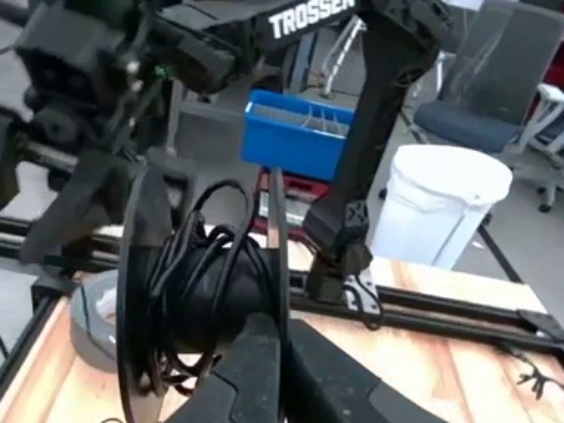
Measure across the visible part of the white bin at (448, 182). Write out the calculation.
True size ≈ 36.9 cm
Edges: (387, 193), (483, 217)
Size in pixels = √((483 − 387)² + (217 − 193)²) = 99 px
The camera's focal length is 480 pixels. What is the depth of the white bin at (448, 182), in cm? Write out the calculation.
Distance from the camera = focal length × true size / size in pixels = 480 × 36.9 / 99 = 178.9 cm
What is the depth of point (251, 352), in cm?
8.3
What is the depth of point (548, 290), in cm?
239.4
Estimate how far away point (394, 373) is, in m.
0.627
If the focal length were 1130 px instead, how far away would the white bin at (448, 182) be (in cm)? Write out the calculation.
Distance from the camera = focal length × true size / size in pixels = 1130 × 36.9 / 99 = 421.2 cm
